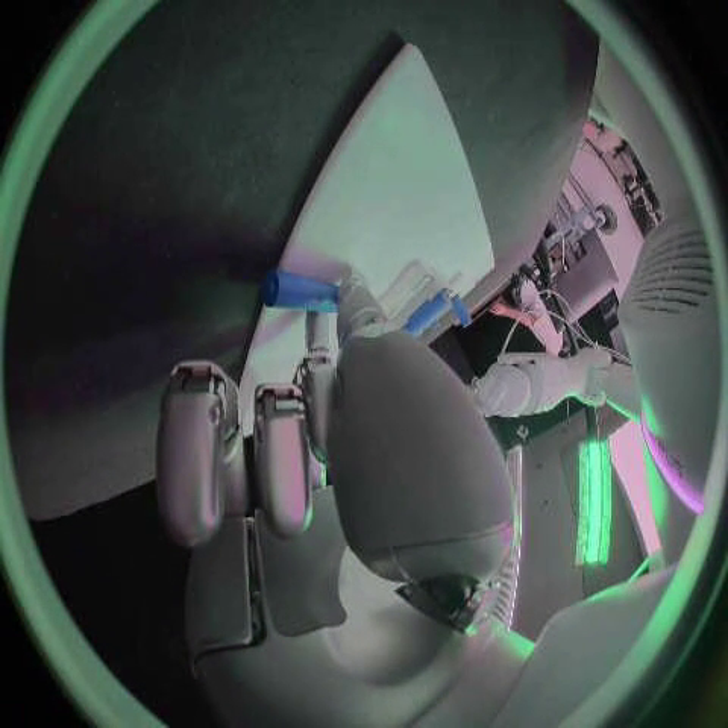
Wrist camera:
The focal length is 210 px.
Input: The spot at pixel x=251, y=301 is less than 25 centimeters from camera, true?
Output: yep
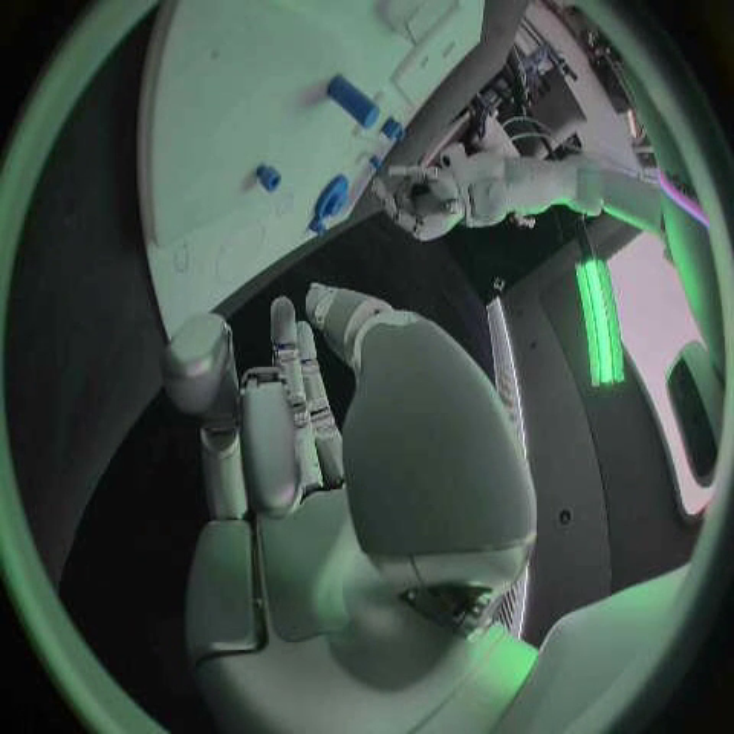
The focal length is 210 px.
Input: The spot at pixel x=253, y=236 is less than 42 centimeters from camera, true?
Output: yep
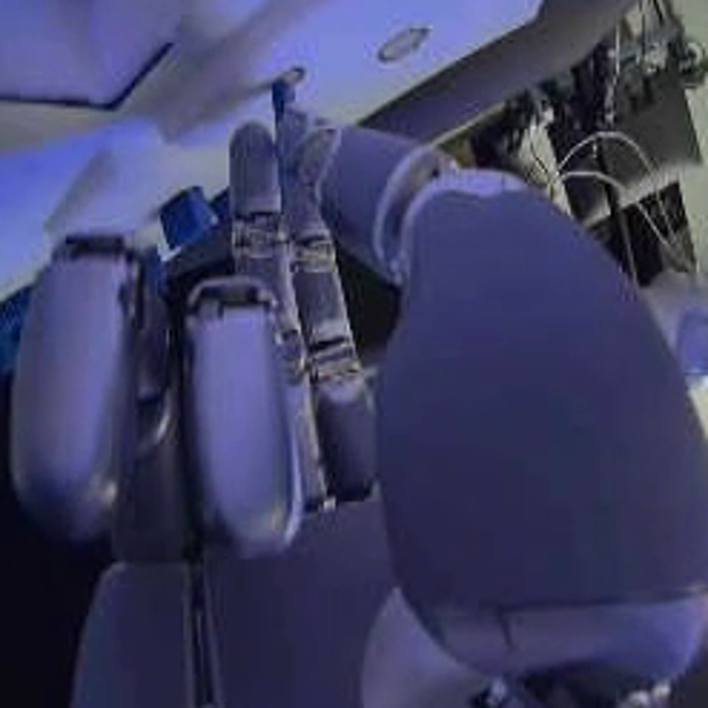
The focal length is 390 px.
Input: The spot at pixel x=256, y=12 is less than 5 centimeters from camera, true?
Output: nope
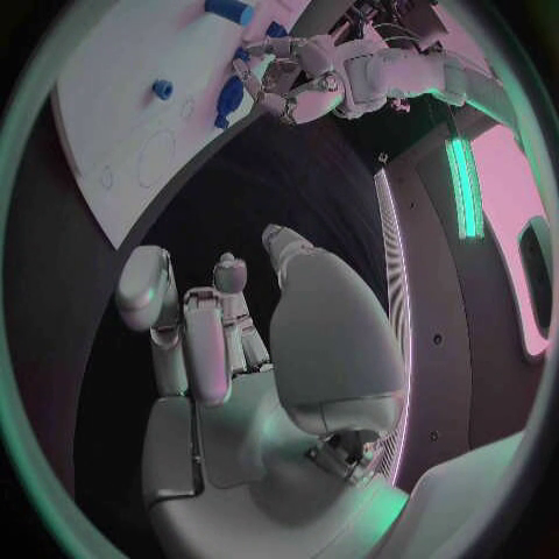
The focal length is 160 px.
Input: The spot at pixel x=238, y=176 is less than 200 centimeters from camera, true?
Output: yep
